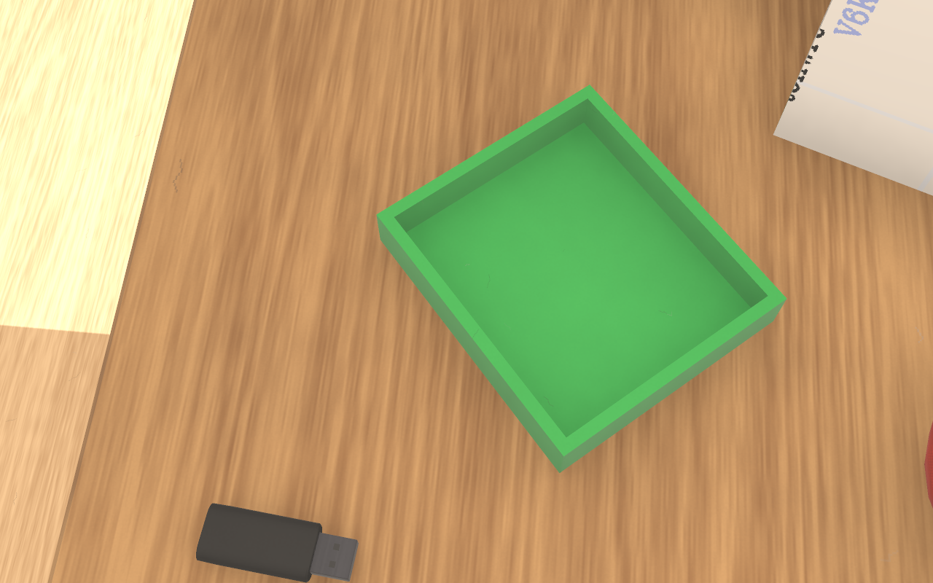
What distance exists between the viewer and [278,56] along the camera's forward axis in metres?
0.422

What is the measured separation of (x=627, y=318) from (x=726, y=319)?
33 mm

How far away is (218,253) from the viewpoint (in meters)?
0.386

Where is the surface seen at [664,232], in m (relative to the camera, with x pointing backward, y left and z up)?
(-0.386, -0.068, 0.021)

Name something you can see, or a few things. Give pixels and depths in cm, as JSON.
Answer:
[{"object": "USB stick", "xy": [273, 545], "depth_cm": 33.4}]

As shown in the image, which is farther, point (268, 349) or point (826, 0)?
point (826, 0)

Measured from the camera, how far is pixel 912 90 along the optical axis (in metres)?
0.355

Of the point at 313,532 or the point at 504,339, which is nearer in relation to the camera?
the point at 313,532

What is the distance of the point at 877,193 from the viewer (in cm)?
39.5

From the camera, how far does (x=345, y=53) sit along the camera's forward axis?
42.3 centimetres

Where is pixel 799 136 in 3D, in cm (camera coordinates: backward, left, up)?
(-39.9, -11.9, 5.5)

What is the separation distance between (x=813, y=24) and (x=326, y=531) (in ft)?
0.861

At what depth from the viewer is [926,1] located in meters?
0.323

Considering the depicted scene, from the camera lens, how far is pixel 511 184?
0.394m

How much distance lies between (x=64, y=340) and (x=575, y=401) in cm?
87.2

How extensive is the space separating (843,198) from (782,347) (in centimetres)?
6.4

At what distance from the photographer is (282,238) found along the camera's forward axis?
0.389 m

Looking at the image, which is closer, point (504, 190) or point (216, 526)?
point (216, 526)
